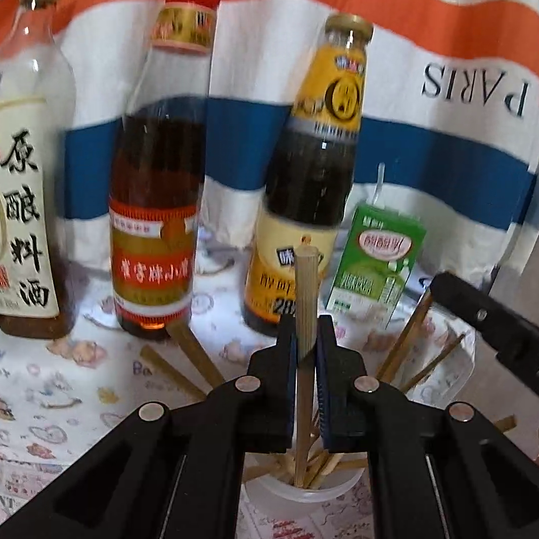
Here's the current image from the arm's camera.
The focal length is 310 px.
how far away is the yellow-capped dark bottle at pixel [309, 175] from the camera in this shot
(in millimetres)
Close to 192 mm.
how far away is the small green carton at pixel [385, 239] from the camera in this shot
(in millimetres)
Close to 261 mm.
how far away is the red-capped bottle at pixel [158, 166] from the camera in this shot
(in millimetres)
Close to 158 mm.
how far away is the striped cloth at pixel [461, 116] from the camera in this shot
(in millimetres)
Close to 234 mm.
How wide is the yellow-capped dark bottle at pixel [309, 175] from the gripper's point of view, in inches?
Best guess: 2 in.
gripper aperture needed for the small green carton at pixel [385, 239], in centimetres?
The small green carton at pixel [385, 239]: about 6 cm.
